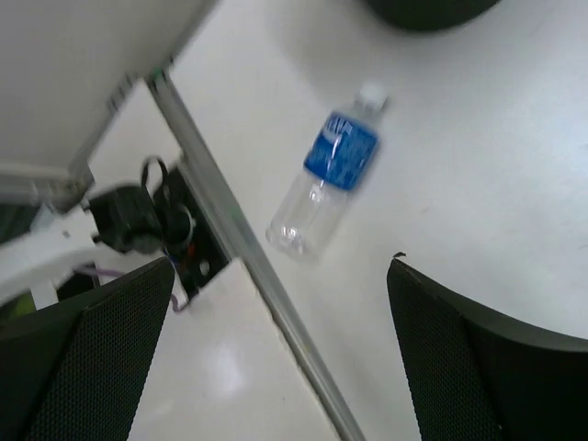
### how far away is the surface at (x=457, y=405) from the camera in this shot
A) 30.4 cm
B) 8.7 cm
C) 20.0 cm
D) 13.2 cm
B

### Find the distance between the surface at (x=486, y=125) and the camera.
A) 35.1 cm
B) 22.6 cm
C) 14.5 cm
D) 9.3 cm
A

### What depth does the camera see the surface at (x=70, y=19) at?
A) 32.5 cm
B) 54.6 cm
B

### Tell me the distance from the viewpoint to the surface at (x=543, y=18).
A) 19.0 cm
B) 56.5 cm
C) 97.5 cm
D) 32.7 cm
D

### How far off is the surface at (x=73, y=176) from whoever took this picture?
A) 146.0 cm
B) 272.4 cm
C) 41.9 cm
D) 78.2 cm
D

